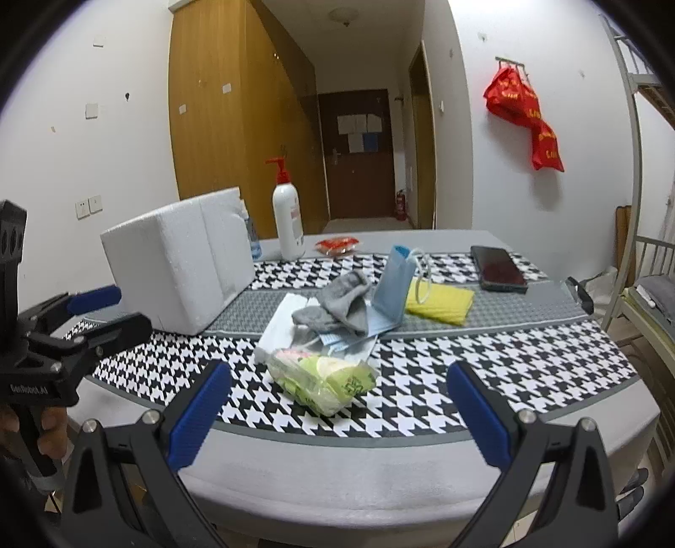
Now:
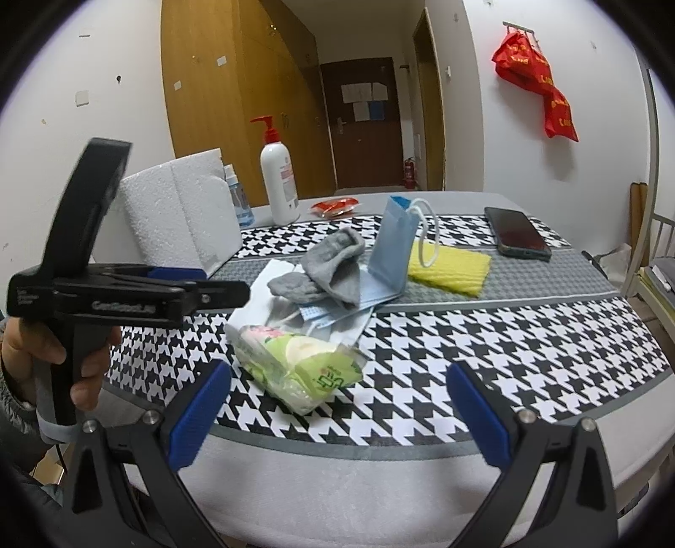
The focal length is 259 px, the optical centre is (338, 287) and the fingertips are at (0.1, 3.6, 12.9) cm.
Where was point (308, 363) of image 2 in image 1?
[337, 375]
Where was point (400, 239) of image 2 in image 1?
[400, 281]
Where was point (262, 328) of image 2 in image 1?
[292, 350]
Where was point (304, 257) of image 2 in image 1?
[320, 293]
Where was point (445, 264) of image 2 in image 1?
[436, 299]
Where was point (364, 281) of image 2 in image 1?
[369, 314]
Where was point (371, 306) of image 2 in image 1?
[376, 334]
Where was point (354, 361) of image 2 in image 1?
[370, 373]
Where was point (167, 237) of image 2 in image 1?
[195, 267]
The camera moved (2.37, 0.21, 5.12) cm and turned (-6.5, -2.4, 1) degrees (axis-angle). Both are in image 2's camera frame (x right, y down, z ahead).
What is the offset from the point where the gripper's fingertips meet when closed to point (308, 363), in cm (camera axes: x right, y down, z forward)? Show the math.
In image 1: (337, 375)
Lens distortion: small
Without the rotation = (337, 375) rotated by (6.5, 2.4, -1) degrees = (349, 343)
Disparity in x = 349 - 308 = 41 px
Pixels from centre = 349 - 338 = 11 px
Depth = (focal length * move right - pixels from centre * move ahead) / disparity = (259 * 2.37 - 11 * 5.12) / 41 = (613.83 - 56.32) / 41 = 557.51 / 41 = 13.6 cm
Right of the camera ~ -1.6 cm
Down from the camera ~ 4.2 cm
Offset = (right, down, depth) - fingertips = (-1.6, 4.2, 13.6) - (0.1, 3.6, 12.9) = (-1.7, 0.6, 0.7) cm
Is that point where the fingertips would close? maybe
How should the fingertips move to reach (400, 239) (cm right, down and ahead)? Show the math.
In image 1: (400, 281)
Lens distortion: small
Without the rotation = (400, 281) rotated by (6.5, 2.4, -1) degrees = (412, 250)
Disparity in x = 412 - 400 = 12 px
Pixels from centre = 412 - 338 = 74 px
Depth = (focal length * move right - pixels from centre * move ahead) / disparity = (259 * 2.37 - 74 * 5.12) / 12 = (613.83 - 378.88) / 12 = 234.95 / 12 = 19.6 cm
Right of the camera ~ 4.9 cm
Down from the camera ~ -3.7 cm
Offset = (right, down, depth) - fingertips = (4.9, -3.7, 19.6) - (0.1, 3.6, 12.9) = (4.8, -7.3, 6.7) cm
Is that point where the fingertips would close? no
